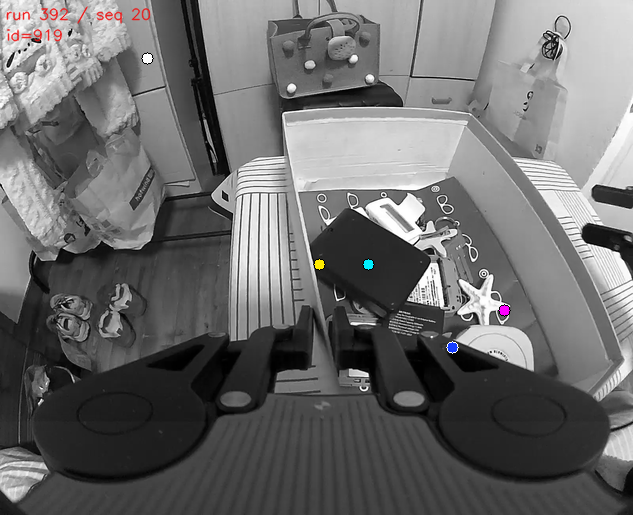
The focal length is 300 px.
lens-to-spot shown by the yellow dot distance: 0.227 m
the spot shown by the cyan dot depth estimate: 0.224 m
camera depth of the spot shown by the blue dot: 0.080 m
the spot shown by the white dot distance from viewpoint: 0.720 m
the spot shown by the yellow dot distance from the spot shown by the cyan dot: 0.037 m
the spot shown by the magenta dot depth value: 0.224 m
